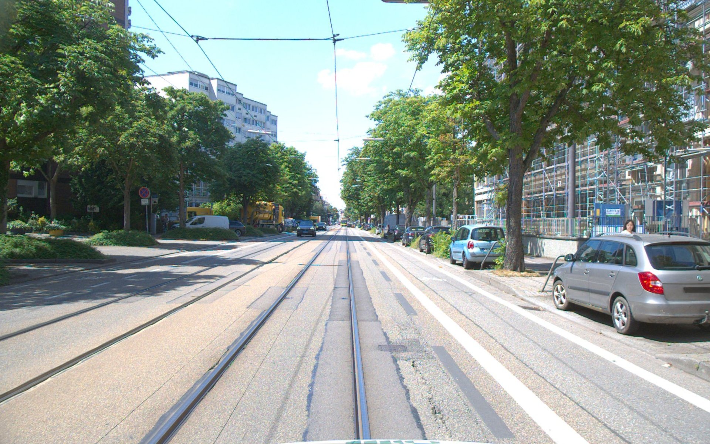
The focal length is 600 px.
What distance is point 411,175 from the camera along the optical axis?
38183mm

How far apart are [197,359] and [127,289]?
7.50m

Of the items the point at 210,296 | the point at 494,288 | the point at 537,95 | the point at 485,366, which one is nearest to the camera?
the point at 485,366

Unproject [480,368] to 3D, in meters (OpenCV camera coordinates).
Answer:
(1.31, 1.55, 6.48)

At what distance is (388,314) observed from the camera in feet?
33.3

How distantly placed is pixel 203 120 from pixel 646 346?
40.5 meters

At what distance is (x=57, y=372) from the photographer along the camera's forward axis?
235 inches

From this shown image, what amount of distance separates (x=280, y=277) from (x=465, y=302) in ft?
20.3

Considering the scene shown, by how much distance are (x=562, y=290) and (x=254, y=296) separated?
6235 mm

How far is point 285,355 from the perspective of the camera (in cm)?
691

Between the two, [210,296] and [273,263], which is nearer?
[210,296]

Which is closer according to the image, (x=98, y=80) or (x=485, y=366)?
(x=485, y=366)

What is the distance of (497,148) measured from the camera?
18.6m

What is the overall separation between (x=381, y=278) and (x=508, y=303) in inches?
198

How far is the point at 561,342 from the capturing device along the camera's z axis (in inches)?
330

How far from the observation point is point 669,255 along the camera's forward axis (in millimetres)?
8988

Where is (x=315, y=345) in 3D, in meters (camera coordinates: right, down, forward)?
(-0.58, 1.52, 7.52)

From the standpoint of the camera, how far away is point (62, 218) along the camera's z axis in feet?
148

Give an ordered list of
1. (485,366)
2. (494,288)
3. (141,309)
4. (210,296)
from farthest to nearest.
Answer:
(494,288)
(210,296)
(141,309)
(485,366)

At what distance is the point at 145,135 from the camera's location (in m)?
30.5

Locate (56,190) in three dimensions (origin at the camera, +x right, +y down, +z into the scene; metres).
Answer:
(-24.07, -2.09, 47.13)

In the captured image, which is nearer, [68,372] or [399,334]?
[68,372]

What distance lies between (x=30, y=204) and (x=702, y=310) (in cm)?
4752
